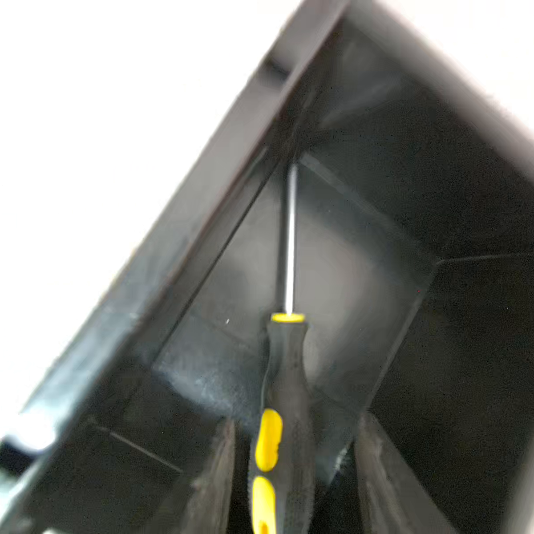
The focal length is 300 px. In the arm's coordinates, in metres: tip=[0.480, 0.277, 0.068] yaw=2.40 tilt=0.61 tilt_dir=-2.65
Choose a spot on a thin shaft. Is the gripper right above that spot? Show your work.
Thin shaft: pixel (293, 167)
Where the gripper would land: (281, 390)
Gap right in the image ≈ 0.004 m
Gap up in the image ≈ 0.100 m
Image right, in the arm's axes = (cos(yaw), sin(yaw)) = (cos(2.40), sin(2.40)) = (-0.737, 0.675)
Image up, in the arm's axes = (-sin(yaw), cos(yaw)) = (-0.675, -0.737)
Move = gap right × image right + gap up × image up = 0.004 × (-0.737, 0.675) + 0.100 × (-0.675, -0.737) = (-0.070, -0.071) m
New position = tip + move = (0.480, 0.277) + (-0.070, -0.071) = (0.410, 0.206) m
Distance to move = √((-0.070)² + (-0.071)²) = 0.100 m
Lined up (within 0.02 m)? 0.100 ≥ 0.02, so no
